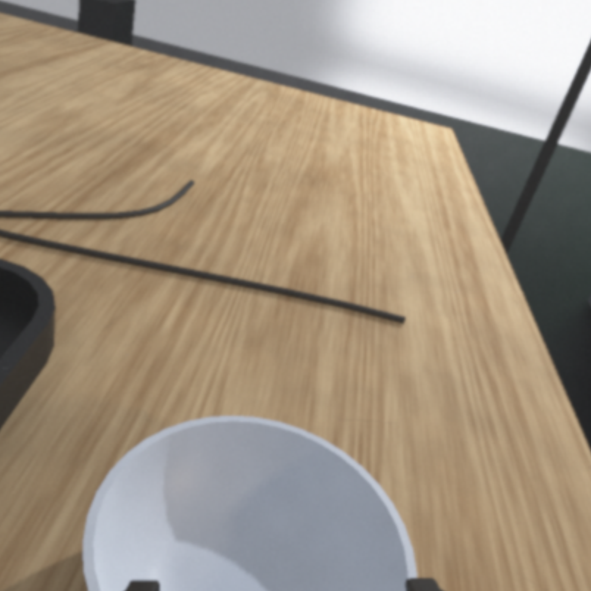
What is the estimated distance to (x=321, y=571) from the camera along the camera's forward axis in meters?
0.219

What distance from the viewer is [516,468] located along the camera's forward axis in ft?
0.972

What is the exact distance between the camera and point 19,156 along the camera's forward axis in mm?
468

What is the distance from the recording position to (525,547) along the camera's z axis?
256mm

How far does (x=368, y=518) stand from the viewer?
0.221m

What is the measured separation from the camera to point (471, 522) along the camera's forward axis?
0.261 m

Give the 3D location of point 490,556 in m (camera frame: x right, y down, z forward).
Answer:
(0.079, 0.105, 0.248)

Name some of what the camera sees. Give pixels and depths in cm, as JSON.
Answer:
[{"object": "bowl", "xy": [255, 559], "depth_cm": 21.7}]

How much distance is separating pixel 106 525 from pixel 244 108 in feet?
2.022

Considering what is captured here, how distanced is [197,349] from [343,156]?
0.395 meters

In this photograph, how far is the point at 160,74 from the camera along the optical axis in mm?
778

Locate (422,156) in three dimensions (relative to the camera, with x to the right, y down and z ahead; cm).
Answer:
(15.2, -16.6, 72.4)

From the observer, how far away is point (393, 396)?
322 mm

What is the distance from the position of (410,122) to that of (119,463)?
753 mm
